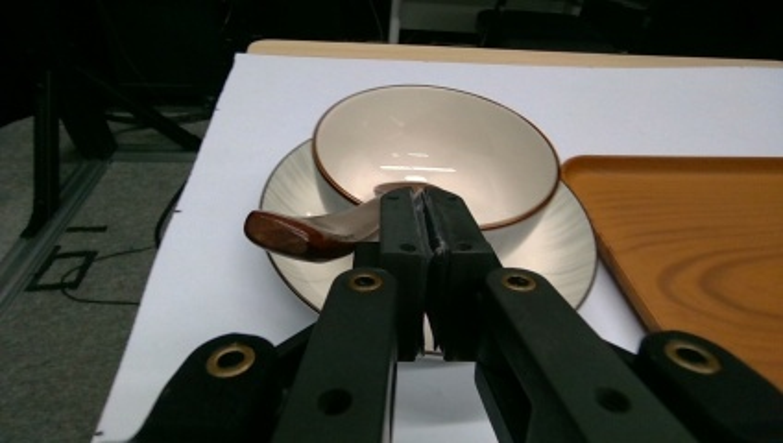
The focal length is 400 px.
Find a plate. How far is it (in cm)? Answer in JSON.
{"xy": [547, 246], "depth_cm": 22.9}
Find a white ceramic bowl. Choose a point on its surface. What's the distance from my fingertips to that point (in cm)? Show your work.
Where the fingertips would meet: at (427, 229), depth ≈ 11.2 cm
White ceramic bowl: at (431, 133), depth ≈ 23.0 cm
Forward = object depth - fingertip depth = 23.0 - 11.2 = 11.8 cm
Right of the fingertips ≈ 1.3 cm
Down from the fingertips ≈ -5.3 cm
Distance = sqrt(forward^2 + right^2 + down^2) = sqrt(11.8^2 + 1.3^2 + (-5.3)^2) = 13.0 cm
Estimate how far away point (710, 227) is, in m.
0.271
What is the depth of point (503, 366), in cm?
7.4
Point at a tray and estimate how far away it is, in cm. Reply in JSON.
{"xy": [686, 213], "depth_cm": 28.1}
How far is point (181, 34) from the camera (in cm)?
129.2
